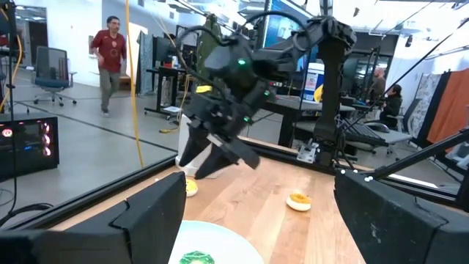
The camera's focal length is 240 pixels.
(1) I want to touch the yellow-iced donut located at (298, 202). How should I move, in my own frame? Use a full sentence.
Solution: In gripper coordinates, the offset from the fingertips to the yellow-iced donut located at (298, 202) is 0.118 m to the right, 0.246 m down and 0.321 m forward.
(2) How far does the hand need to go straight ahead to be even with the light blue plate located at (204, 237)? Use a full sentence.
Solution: In the gripper's forward direction, the gap from the tips to the light blue plate measures 0.187 m.
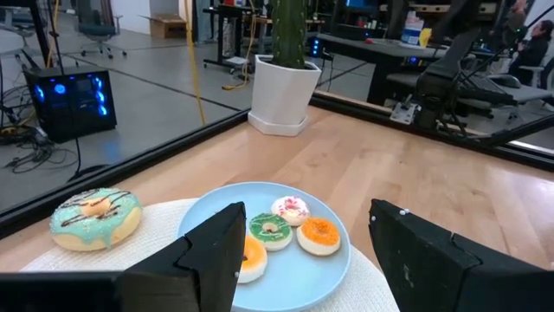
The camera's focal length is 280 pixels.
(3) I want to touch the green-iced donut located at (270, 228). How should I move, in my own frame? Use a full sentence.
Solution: In gripper coordinates, the offset from the fingertips to the green-iced donut located at (270, 228) is 0.021 m to the left, 0.128 m down and 0.177 m forward.
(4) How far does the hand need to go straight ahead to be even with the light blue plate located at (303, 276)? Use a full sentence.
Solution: In the gripper's forward direction, the gap from the tips to the light blue plate measures 0.131 m.
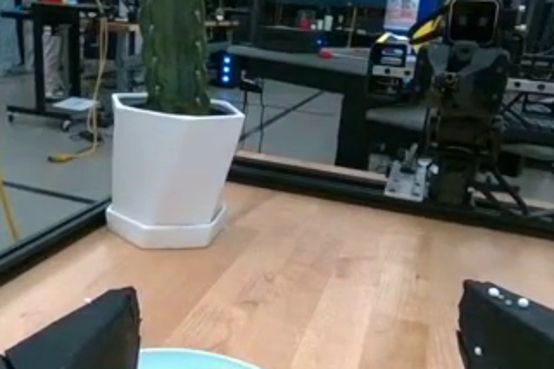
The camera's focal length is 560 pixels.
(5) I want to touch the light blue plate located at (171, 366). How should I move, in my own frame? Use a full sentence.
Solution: In gripper coordinates, the offset from the fingertips to the light blue plate is 0.058 m to the left, 0.171 m down and 0.210 m forward.
